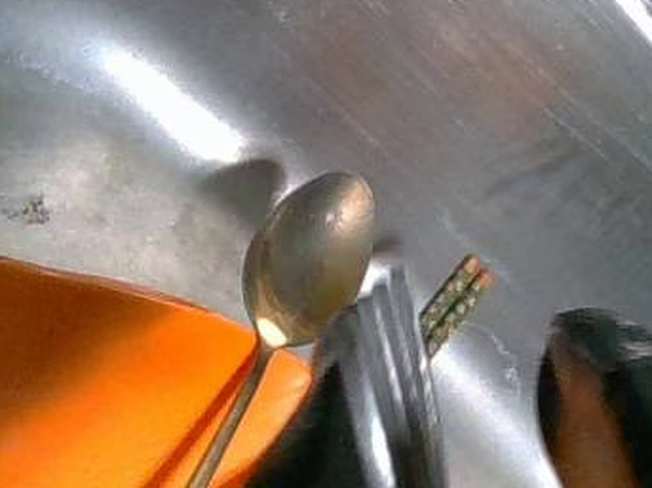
1. From this vantage point, how far off is the metal spoon at 310,247 (cm)?
24.9 centimetres.
2. Tell me how far into the scene pixel 571,177 sits, measured from the camera. Use cm.
29.7 centimetres.
3. What's the distance from my viewpoint to pixel 280,382 (cm)?
24.1 centimetres.
4. For this image, determine the depth of pixel 267,325. Use cm.
24.4 centimetres.
5. At what distance from the camera does pixel 156,340 appear (cm)?
22.2 centimetres.
6. distance the metal spoon at 310,247 and pixel 27,160
Use cm.
10.4 centimetres.
7. What's the camera depth reading for pixel 514,57 (cm)?
27.5 centimetres.
